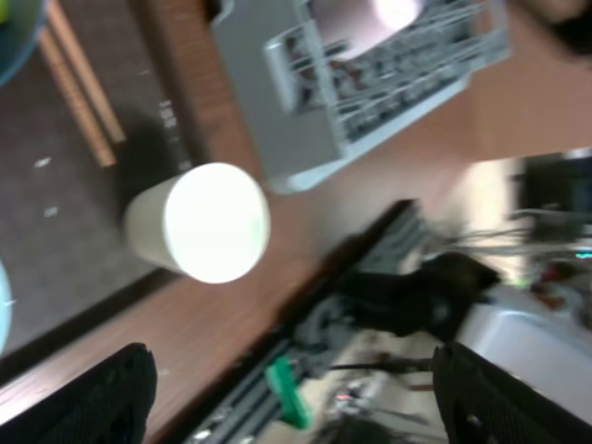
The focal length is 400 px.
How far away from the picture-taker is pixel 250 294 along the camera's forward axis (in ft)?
1.243

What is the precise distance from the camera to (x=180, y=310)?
32.4 cm

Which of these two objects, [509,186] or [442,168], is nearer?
[442,168]

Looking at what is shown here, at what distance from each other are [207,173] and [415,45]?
0.463 metres

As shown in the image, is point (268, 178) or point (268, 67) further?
point (268, 178)

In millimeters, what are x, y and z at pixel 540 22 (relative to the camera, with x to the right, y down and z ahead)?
(170, -139, 278)

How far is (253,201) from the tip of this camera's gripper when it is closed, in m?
0.188

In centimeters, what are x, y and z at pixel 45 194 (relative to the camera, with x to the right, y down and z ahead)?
(-16.2, -1.8, 25.5)

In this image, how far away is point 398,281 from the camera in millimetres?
400

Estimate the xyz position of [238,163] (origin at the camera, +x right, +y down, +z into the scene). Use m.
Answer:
(-0.053, -0.054, 0.372)

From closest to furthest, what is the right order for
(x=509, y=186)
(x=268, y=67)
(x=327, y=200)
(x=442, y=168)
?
(x=268, y=67), (x=327, y=200), (x=442, y=168), (x=509, y=186)

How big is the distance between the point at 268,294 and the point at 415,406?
222.2cm

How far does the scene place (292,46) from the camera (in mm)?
321

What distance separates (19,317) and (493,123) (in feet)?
2.721

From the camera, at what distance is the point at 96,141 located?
0.915 feet

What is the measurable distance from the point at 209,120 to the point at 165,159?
0.057 meters

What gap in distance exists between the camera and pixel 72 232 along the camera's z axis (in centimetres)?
26.6

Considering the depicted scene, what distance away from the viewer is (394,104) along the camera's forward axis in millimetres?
539

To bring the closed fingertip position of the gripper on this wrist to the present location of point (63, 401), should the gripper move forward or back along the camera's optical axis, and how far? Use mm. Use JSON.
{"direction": "back", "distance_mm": 29}

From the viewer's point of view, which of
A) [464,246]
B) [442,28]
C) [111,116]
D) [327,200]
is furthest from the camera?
[464,246]

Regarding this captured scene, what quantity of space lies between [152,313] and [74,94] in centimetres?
16.7

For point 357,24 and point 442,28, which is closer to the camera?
point 357,24

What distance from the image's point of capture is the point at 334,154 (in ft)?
1.098

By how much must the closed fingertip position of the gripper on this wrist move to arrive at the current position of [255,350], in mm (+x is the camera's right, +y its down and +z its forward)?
(-36, 89, 287)

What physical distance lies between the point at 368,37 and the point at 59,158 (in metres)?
0.274

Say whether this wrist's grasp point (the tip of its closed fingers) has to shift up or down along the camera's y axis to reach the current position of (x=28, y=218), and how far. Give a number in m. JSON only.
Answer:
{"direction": "up", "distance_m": 0.036}

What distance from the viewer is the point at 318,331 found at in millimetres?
413
